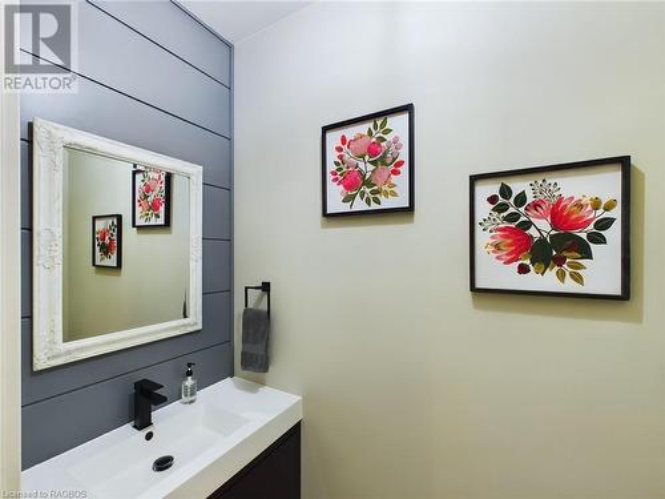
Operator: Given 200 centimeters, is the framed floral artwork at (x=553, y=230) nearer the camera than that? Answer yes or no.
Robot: Yes.
